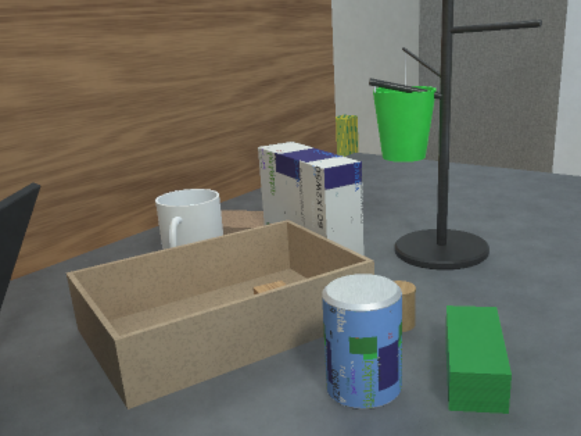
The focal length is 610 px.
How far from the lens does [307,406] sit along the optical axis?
571mm

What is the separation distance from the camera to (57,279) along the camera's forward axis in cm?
91.2

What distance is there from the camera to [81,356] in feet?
2.281

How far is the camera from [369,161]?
151.6 cm

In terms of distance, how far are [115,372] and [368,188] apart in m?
0.791

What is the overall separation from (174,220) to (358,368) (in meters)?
0.407

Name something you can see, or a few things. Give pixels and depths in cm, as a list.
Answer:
- block [476,361]: 54.5 cm
- box [314,192]: 81.0 cm
- can [362,340]: 53.0 cm
- cup [404,122]: 83.4 cm

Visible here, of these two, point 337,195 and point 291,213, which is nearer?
point 337,195

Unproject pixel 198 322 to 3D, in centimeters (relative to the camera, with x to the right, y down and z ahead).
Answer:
(-9.0, 10.4, 60.7)

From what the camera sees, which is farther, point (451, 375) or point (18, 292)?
point (18, 292)

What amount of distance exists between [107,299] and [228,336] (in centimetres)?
20.7

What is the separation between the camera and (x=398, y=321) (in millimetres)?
543

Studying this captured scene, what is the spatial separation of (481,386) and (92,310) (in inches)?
15.47

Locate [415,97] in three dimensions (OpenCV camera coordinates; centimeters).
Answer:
(17.0, -16.3, 81.9)

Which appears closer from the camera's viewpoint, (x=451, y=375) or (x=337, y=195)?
(x=451, y=375)

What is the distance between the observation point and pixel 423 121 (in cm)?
84.0

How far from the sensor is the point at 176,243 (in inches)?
33.48

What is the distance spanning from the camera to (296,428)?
541 millimetres
